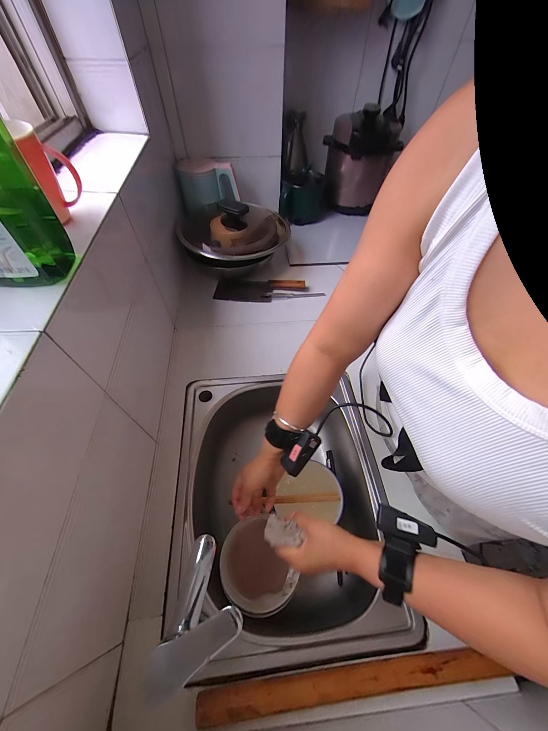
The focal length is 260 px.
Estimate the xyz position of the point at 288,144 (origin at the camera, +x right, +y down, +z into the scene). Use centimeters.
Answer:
(5.1, -77.9, 92.4)

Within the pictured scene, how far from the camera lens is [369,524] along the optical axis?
0.590m

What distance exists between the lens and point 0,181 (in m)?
0.279

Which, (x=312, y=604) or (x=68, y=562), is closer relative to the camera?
(x=68, y=562)

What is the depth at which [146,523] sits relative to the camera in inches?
19.13

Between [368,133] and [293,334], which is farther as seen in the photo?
[368,133]

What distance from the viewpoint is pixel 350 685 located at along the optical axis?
0.341m

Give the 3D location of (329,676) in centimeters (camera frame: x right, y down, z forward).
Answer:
(7.4, 41.1, 34.7)

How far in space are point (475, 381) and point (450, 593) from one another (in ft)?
0.804

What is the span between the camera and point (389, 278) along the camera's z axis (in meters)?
0.267

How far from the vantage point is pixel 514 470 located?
0.636 ft

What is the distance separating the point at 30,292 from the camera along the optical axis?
311mm

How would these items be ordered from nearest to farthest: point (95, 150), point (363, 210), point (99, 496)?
point (99, 496) → point (95, 150) → point (363, 210)

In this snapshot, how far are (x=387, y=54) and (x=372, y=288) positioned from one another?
3.722 feet

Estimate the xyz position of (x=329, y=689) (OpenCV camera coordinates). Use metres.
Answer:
(0.071, 0.417, 0.337)

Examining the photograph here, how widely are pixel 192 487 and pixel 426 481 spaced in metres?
0.415

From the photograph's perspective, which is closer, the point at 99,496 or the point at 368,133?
the point at 99,496

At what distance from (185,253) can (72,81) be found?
1.252ft

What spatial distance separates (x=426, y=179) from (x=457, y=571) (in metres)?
0.404

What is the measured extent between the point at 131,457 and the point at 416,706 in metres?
0.570

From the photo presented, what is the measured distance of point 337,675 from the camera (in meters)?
0.348

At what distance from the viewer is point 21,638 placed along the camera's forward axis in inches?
14.03

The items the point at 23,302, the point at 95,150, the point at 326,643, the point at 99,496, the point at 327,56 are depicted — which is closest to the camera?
the point at 23,302
